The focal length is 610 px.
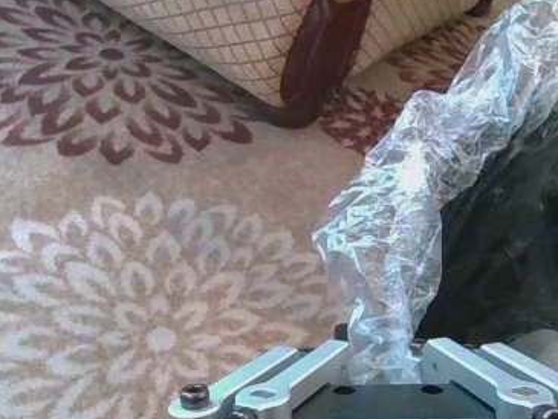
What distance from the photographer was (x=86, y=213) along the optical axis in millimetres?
772

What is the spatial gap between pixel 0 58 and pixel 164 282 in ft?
1.659

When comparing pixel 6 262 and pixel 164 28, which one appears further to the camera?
pixel 164 28

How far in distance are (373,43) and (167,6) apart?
0.353 m

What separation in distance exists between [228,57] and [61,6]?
1.345 feet

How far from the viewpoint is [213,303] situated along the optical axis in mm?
706

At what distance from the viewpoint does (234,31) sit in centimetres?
87.9

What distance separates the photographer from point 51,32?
3.460 ft

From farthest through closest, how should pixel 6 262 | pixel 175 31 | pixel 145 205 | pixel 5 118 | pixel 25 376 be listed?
pixel 175 31 → pixel 5 118 → pixel 145 205 → pixel 6 262 → pixel 25 376

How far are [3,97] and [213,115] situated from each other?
29.8cm

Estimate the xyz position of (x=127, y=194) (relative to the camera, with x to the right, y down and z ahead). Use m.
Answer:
(-0.194, -0.019, 0.808)

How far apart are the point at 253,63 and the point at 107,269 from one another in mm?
363

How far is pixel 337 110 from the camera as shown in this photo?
1.064 m

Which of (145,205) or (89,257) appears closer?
(89,257)

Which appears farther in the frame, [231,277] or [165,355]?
[231,277]

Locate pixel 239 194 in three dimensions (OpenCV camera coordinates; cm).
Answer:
(-5.3, -2.0, 85.0)

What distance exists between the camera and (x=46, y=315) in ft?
2.154

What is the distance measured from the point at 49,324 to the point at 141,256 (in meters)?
0.131

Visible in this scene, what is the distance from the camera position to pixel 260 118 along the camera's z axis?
996 mm

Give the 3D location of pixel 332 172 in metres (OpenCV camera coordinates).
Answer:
(0.084, -0.058, 0.930)

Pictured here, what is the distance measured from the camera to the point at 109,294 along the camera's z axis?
2.263 ft

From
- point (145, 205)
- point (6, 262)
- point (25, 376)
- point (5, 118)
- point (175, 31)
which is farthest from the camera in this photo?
point (175, 31)

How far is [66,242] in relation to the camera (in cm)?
73.4
